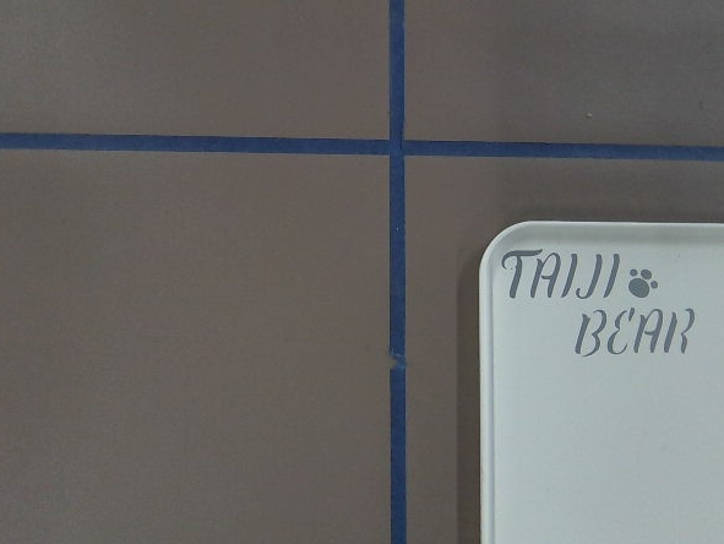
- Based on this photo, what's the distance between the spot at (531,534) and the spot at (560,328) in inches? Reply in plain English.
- It's about 5 inches.
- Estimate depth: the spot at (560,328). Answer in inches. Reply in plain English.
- About 14 inches.
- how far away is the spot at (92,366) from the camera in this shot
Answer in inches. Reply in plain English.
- Approximately 14 inches.
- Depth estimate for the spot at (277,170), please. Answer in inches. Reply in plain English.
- Approximately 14 inches.
